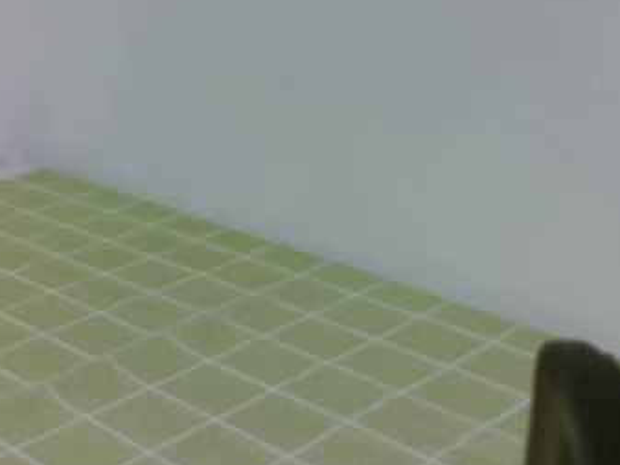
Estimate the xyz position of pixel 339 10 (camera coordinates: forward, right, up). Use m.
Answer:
(0.666, 0.018, 0.133)

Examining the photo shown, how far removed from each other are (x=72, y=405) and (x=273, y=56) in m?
0.282

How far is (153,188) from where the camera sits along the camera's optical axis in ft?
2.739

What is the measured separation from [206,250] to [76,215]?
4.88 inches

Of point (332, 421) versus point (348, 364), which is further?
point (348, 364)

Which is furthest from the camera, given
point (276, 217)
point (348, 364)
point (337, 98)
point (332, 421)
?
point (276, 217)

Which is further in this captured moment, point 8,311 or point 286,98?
point 286,98

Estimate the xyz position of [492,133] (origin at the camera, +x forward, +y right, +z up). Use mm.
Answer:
(617, 99, 54)

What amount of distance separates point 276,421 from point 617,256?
20.0 centimetres

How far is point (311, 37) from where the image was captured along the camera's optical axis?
2.255 feet

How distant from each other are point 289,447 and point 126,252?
270 mm

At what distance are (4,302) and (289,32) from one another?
241mm

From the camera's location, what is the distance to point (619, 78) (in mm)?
559

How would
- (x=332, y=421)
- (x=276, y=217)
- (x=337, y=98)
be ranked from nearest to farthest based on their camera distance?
1. (x=332, y=421)
2. (x=337, y=98)
3. (x=276, y=217)

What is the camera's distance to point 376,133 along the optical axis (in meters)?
0.672

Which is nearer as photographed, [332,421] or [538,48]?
[332,421]

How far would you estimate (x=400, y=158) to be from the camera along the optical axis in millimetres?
664

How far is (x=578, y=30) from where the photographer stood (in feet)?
1.854

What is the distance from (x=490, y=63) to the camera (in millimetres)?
605

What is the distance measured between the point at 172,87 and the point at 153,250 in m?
0.131

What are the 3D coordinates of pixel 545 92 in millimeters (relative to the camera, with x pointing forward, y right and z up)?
(588, 122, 73)

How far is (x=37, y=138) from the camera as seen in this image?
3.050 feet

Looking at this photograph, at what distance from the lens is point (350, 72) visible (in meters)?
0.673
